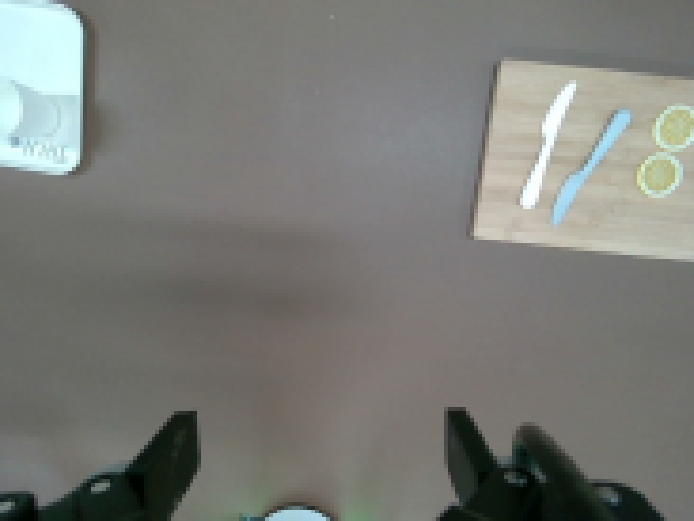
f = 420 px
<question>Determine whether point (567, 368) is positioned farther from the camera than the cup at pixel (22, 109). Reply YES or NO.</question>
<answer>YES</answer>
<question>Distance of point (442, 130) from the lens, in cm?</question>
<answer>58.0</answer>
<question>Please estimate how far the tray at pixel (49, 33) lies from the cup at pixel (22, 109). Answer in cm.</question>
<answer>12.6</answer>
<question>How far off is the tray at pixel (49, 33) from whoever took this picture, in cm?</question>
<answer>55.6</answer>
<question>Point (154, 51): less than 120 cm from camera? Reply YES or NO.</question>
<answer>YES</answer>
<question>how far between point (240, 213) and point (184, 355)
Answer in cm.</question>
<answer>24.1</answer>
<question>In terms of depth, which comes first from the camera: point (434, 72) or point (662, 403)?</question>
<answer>point (434, 72)</answer>
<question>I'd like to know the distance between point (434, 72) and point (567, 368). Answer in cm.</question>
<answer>48.4</answer>
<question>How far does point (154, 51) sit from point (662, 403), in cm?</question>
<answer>91.7</answer>
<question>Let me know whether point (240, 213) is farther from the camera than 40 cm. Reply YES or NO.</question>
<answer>YES</answer>
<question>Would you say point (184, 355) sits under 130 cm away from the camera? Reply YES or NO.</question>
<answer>YES</answer>
